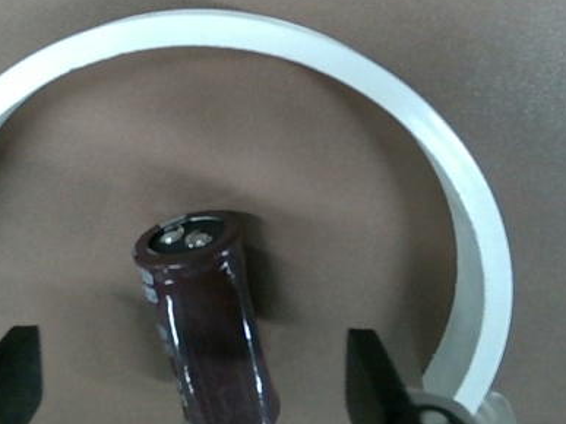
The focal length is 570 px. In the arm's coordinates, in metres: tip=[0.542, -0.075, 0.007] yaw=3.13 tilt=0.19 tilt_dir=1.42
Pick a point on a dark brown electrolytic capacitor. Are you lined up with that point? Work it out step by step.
Dark brown electrolytic capacitor: pixel (211, 326)
Spot straight below the gripper: (192, 363)
Gap right in the picture ≈ 0.007 m
Gap up in the picture ≈ 0.020 m
Picture right, in the arm's axes = (cos(yaw), sin(yaw)) = (cos(3.13), sin(3.13)) = (-1.000, 0.012)
Picture up, in the arm's axes = (-sin(yaw), cos(yaw)) = (-0.012, -1.000)
Move = gap right * picture right + gap up * picture up = 0.007 * (-1.000, 0.012) + 0.020 * (-0.012, -1.000) = (-0.007, -0.020) m
Goal = tip + move = (0.542, -0.075) + (-0.007, -0.020) = (0.535, -0.095) m
Distance to move = sqrt((-0.007)^2 + (-0.020)^2) = 0.021 m
Lined up (within 0.02 m)? 0.021 >= 0.02, so no
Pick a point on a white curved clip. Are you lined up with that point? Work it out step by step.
White curved clip: pixel (196, 34)
Spot straight below the gripper: (192, 363)
Gap right in the picture ≈ 0.006 m
Gap up in the picture ≈ 0.095 m
Picture right, in the arm's axes = (cos(yaw), sin(yaw)) = (cos(3.13), sin(3.13)) = (-1.000, 0.012)
Picture up, in the arm's axes = (-sin(yaw), cos(yaw)) = (-0.012, -1.000)
Move = gap right * picture right + gap up * picture up = 0.006 * (-1.000, 0.012) + 0.095 * (-0.012, -1.000) = (-0.007, -0.095) m
Goal = tip + move = (0.542, -0.075) + (-0.007, -0.095) = (0.535, -0.170) m
Distance to move = sqrt((-0.007)^2 + (-0.095)^2) = 0.095 m
Lined up (within 0.02 m)? 0.095 >= 0.02, so no
